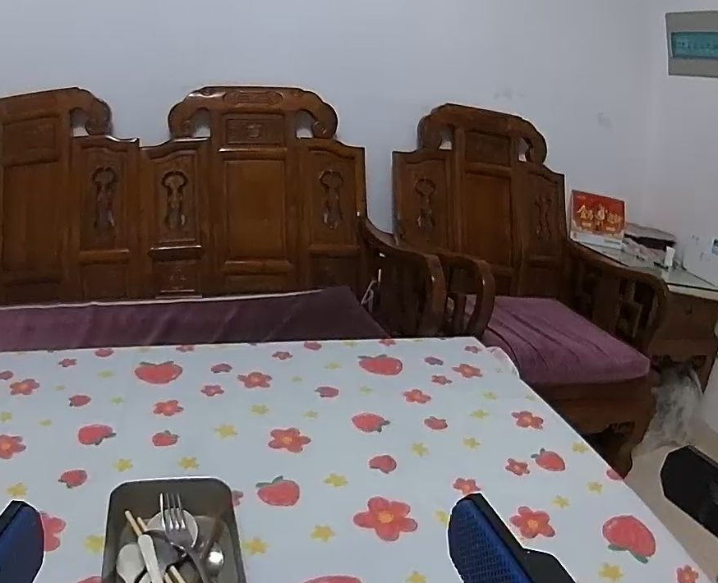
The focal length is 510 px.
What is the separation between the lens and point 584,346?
133.7 cm

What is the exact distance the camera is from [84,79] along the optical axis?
52.19 inches

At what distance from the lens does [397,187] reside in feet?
5.468

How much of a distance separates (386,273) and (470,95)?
0.797m

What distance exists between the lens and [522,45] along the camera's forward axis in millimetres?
1694

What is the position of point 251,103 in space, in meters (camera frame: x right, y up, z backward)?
(-0.308, 0.594, -1.483)

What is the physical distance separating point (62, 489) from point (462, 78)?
171.3 centimetres

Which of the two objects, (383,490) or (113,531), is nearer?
(113,531)

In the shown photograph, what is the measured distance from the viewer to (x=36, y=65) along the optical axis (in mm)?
1261

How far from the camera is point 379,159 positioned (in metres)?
1.667

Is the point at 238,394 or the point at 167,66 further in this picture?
the point at 167,66

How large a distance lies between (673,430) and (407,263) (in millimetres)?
1331

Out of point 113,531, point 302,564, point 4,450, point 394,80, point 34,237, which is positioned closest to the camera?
point 113,531

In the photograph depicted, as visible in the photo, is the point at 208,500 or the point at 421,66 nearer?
the point at 208,500

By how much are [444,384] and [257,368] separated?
32.1cm

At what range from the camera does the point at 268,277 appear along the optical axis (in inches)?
60.69

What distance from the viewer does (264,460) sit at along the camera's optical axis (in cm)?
59.5

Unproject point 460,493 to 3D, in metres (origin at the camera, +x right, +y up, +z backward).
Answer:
(0.132, -0.240, -0.575)

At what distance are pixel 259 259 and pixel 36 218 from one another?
0.720 m

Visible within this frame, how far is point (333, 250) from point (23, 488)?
1.231 m

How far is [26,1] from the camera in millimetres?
1182

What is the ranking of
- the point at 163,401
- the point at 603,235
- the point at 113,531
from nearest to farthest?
the point at 113,531 → the point at 163,401 → the point at 603,235

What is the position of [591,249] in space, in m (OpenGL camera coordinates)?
(0.871, 0.177, -1.736)
